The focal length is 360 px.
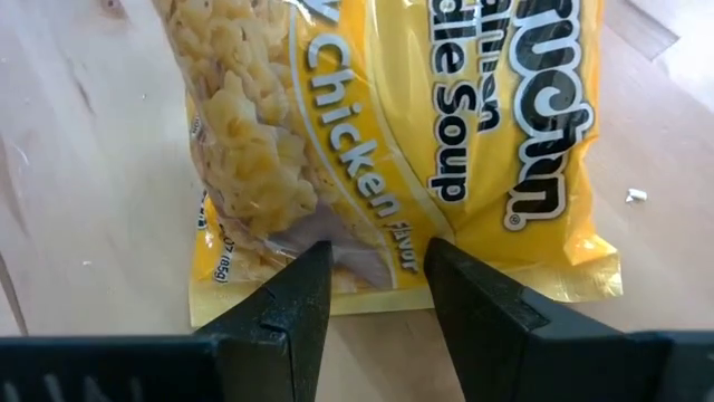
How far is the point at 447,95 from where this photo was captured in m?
0.078

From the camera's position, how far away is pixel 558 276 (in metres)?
0.097

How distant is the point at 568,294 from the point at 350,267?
0.059 m

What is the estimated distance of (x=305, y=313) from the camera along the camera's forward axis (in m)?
0.067

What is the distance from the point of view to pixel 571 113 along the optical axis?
0.260 feet

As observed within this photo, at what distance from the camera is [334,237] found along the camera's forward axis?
0.096 metres

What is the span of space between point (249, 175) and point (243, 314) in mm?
36

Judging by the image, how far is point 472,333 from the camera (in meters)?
0.079

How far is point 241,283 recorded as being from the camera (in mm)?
106

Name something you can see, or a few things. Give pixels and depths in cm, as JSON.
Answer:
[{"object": "yellow chicken-flavour packet", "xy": [418, 145], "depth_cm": 8.1}]

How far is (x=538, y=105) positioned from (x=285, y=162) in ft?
0.191

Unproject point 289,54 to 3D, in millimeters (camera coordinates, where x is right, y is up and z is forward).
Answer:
(-14, 31, 76)

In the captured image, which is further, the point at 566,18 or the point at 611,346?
the point at 566,18

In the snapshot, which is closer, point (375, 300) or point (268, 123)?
point (268, 123)

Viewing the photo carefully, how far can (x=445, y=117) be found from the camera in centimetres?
7.9

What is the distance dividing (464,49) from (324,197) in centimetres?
4.5

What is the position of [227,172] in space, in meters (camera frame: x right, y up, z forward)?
(-0.031, 0.007, 0.088)

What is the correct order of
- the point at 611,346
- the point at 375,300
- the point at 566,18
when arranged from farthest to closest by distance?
the point at 375,300
the point at 566,18
the point at 611,346
